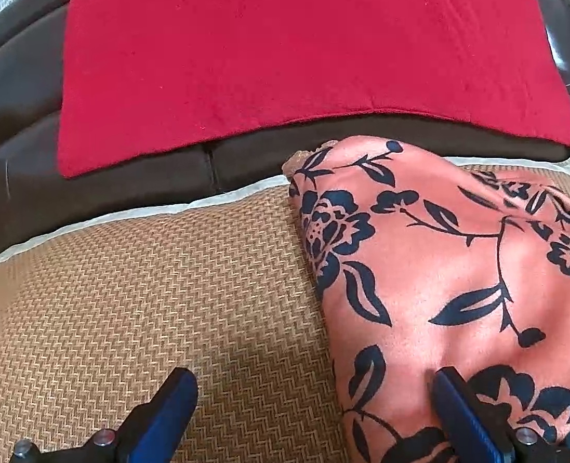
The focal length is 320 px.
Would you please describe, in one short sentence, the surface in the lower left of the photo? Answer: It is a tan, woven-textured surface with a pale edge, in front of dark, leather-like upholstery.
What's the z-distance of the woven tan mat at column 132, row 301 from the camera? Answer: 0.233 m
Measure how far the woven tan mat at column 132, row 301 and the red cloth at column 302, row 41 are from each other. Answer: 0.365 m
which is deeper the surface at column 146, row 276 or the red cloth at column 302, row 41 Answer: the red cloth at column 302, row 41
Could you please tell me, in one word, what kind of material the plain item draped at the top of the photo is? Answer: Cloth
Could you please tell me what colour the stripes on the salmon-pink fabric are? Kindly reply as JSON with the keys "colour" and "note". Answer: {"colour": null, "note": "The salmon-pink fabric has no stripes; it has a dark floral pattern of flowers and leaves."}
